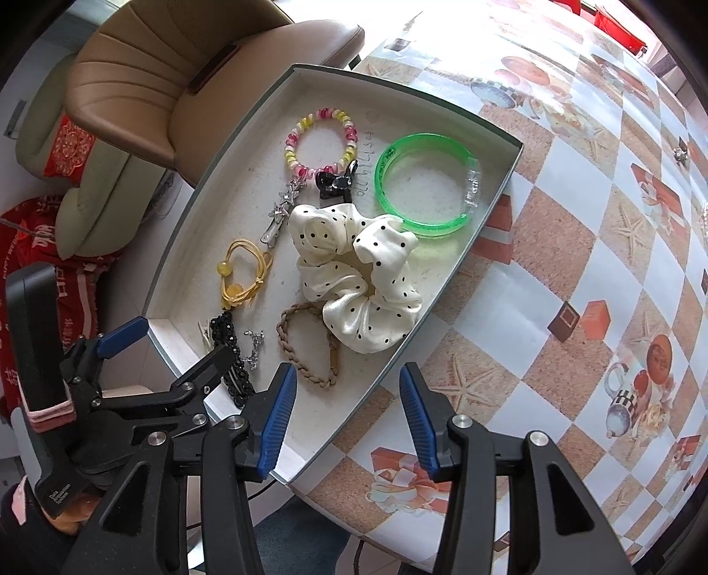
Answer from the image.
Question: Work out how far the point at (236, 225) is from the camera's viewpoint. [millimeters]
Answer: The camera is 219 mm from the point at (236, 225).

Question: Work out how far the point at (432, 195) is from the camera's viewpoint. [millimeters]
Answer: The camera is 172 mm from the point at (432, 195).

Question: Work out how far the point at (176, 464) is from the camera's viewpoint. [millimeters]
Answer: The camera is 61 mm from the point at (176, 464).

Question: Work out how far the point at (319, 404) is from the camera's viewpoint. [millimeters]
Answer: The camera is 194 mm from the point at (319, 404).

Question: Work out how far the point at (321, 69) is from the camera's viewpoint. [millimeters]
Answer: The camera is 168 mm from the point at (321, 69).

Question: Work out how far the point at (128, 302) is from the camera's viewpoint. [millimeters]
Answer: The camera is 1134 mm from the point at (128, 302).

